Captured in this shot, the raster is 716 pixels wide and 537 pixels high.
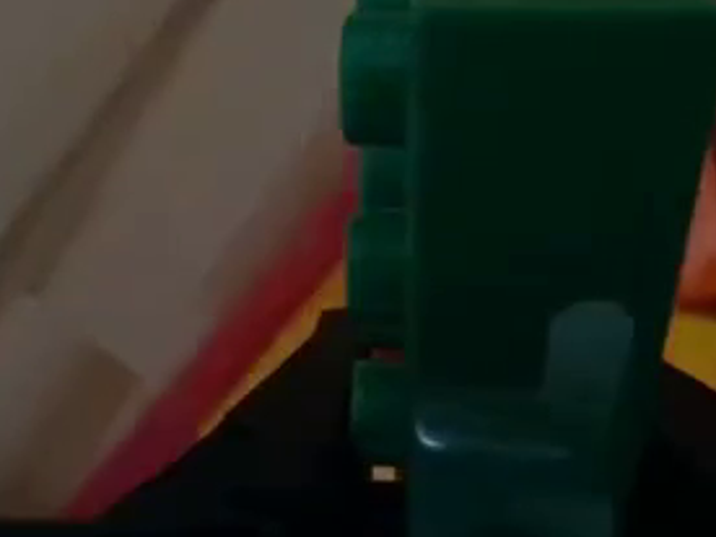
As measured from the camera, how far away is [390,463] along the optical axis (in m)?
0.073

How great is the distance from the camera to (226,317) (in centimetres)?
25.8

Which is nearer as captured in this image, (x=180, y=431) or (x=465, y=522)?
(x=465, y=522)

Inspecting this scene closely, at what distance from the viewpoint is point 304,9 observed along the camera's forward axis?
0.242 meters

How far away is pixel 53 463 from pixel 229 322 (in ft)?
0.240

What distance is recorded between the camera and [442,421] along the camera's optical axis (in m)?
0.067

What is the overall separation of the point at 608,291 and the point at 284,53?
0.200 metres

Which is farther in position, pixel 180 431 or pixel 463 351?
pixel 180 431

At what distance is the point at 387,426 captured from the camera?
71 mm

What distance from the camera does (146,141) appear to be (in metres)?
0.253

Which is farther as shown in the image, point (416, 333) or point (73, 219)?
point (73, 219)

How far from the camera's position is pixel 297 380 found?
0.084m

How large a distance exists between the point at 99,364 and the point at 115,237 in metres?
0.040

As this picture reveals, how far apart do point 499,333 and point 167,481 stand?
0.028 m

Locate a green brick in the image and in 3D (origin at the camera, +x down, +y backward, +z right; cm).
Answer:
(535, 229), at (-0.3, -5.9, 1.3)

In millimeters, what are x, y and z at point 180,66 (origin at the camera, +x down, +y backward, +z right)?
(-60, -249, -53)

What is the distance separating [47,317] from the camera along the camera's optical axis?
264 mm

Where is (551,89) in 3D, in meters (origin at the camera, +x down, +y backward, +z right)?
(-0.012, -0.053, 0.013)
